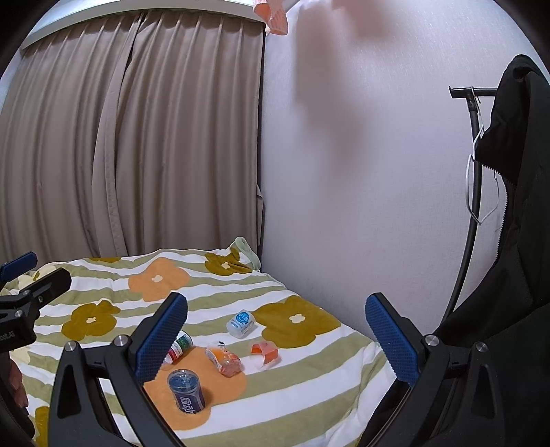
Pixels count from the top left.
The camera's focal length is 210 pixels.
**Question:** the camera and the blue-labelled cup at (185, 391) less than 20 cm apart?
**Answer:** Nope.

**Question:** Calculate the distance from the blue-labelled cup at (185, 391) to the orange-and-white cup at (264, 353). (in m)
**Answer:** 0.206 m.

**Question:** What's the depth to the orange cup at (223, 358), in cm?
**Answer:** 41.0 cm.

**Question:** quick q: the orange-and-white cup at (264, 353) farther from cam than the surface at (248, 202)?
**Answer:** Nope.

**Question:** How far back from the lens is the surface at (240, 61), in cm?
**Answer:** 118.5 cm.

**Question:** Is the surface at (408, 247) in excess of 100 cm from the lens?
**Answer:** Nope.

